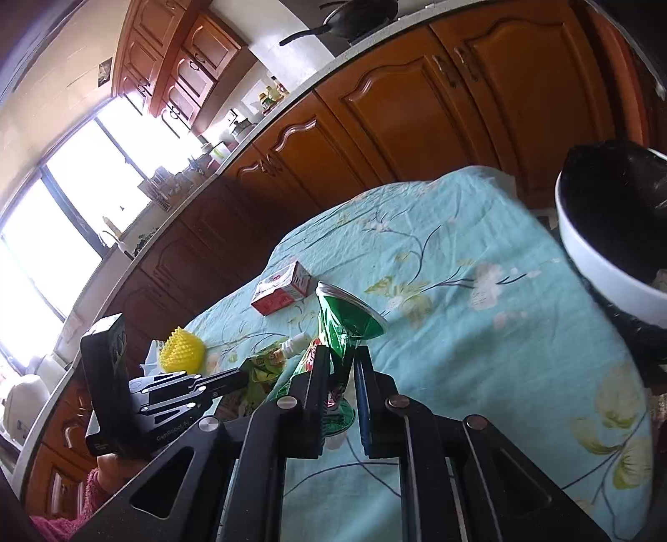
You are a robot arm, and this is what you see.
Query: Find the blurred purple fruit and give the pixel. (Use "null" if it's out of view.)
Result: null
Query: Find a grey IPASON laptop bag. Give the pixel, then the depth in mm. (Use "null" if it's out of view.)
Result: null
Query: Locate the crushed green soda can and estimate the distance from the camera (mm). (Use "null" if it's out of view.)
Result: [342, 321], 117mm
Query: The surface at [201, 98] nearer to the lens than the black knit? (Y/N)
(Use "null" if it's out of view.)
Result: null
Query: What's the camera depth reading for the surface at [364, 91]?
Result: 627mm
